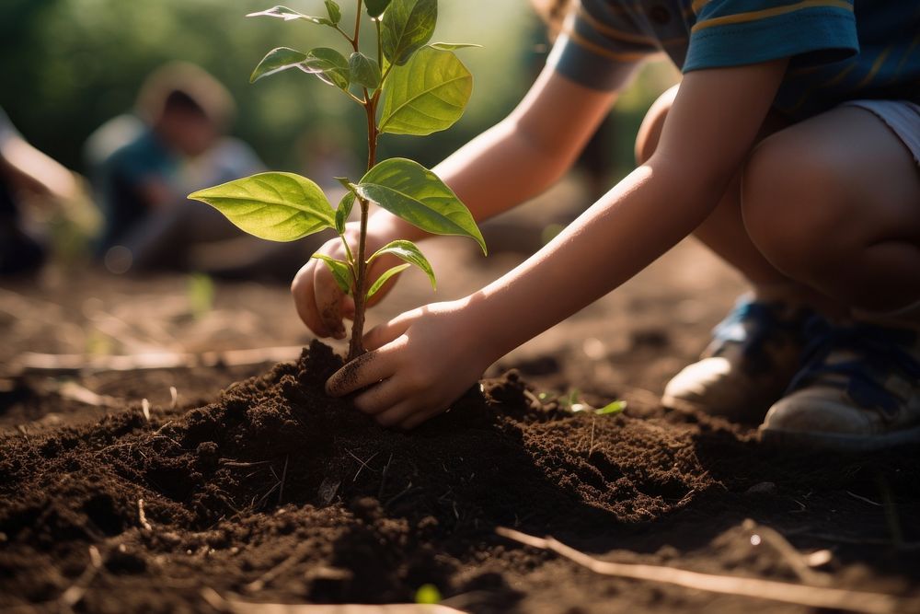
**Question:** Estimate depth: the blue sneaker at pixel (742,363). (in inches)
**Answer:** 37.9

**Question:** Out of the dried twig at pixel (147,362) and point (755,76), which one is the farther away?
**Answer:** dried twig at pixel (147,362)

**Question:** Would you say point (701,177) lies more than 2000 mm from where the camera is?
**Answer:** No

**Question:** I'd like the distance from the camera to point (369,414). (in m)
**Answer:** 0.787

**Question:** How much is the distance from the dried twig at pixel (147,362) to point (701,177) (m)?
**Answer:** 0.551

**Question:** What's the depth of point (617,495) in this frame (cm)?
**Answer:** 77.7

